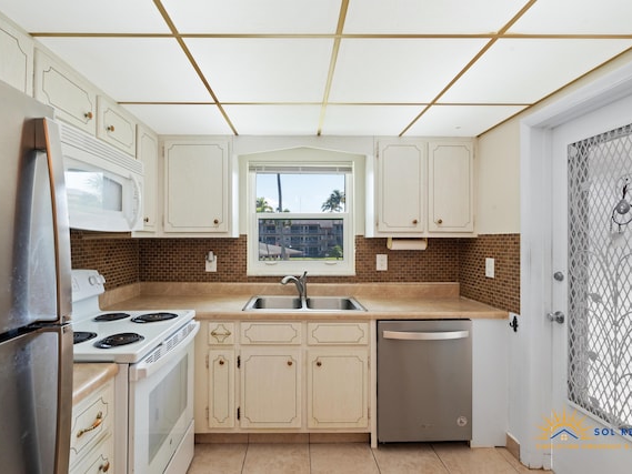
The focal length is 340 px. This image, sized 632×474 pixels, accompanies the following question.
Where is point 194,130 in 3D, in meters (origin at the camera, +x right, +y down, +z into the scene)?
(-0.86, -0.76, 2.39)

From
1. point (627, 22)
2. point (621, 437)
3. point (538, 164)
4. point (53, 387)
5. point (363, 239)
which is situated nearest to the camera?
point (53, 387)

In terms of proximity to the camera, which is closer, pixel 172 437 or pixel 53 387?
pixel 53 387

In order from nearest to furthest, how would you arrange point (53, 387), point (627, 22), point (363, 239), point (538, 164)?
point (53, 387) → point (627, 22) → point (538, 164) → point (363, 239)

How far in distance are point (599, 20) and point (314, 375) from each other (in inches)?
86.0

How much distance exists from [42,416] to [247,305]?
172 centimetres

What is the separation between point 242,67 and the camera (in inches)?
60.4

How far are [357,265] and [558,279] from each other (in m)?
1.38

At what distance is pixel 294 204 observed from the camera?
2956 millimetres

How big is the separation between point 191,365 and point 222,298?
646 millimetres

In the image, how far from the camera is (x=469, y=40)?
1346mm

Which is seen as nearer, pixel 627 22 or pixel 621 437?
pixel 627 22

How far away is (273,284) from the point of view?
278 centimetres

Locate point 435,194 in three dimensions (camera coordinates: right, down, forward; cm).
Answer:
(90, -32, 256)

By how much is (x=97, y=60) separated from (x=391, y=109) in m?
1.52

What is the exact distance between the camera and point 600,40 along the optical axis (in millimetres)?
1361

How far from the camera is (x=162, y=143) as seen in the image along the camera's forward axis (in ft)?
8.12

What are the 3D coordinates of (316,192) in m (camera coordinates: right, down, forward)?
(0.00, -0.39, 2.97)

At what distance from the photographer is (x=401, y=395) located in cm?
215

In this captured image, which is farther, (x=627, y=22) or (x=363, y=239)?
(x=363, y=239)

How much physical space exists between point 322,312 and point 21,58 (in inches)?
73.5

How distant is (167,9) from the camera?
1.16 metres

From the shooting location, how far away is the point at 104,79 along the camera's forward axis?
1.63m
